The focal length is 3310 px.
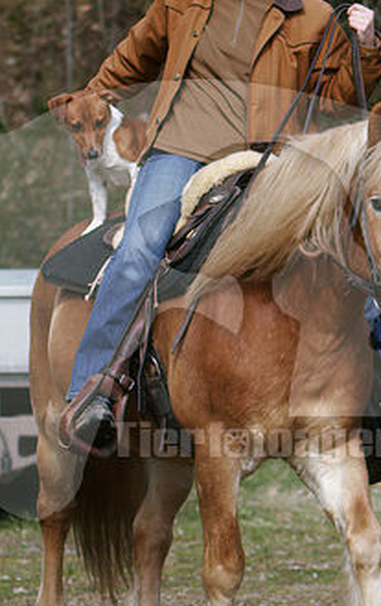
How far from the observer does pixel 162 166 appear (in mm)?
11532

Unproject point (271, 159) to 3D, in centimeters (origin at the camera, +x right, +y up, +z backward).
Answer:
(27, 47, -1092)

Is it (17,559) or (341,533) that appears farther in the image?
(17,559)

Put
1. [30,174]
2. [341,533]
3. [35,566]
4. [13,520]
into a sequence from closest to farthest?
[341,533], [35,566], [13,520], [30,174]

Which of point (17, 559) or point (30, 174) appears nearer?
point (17, 559)

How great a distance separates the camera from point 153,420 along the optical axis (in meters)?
11.8

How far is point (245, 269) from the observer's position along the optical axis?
10.6 meters

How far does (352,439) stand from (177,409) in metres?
0.70

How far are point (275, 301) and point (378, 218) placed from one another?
0.86 metres

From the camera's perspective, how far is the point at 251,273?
10687 mm

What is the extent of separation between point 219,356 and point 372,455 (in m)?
0.76

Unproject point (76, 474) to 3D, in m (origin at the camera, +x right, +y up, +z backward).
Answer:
(-0.45, -0.68, -13.21)

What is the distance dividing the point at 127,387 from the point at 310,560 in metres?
6.93

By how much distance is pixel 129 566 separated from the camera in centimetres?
1290

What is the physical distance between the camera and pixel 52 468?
13232mm

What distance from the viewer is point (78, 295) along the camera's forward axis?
1260 centimetres

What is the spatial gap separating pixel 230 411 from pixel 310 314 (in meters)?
0.41

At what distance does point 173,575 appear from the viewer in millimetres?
17273

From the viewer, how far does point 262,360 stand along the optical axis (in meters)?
10.6

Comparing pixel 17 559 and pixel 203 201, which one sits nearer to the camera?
pixel 203 201

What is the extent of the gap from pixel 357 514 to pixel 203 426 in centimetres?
70

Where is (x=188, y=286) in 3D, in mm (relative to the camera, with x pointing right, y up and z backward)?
(-6, 55, -11050)

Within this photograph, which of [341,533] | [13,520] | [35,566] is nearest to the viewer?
[341,533]
